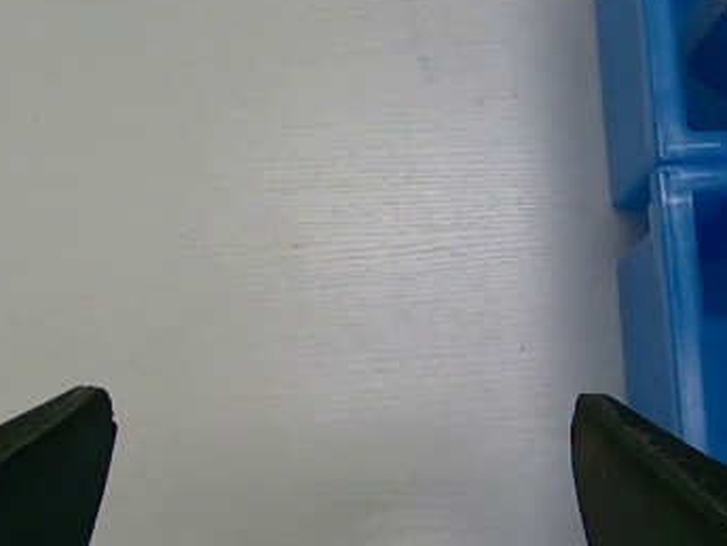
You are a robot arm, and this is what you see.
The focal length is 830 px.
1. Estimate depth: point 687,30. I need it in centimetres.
The depth is 37 centimetres.
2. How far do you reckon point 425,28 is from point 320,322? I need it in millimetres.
My estimate is 159 millimetres.
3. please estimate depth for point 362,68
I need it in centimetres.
About 42 centimetres from the camera.
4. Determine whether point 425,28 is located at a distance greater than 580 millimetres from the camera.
no
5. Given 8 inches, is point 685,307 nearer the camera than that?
no
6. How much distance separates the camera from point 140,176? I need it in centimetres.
I'd estimate 42 centimetres.
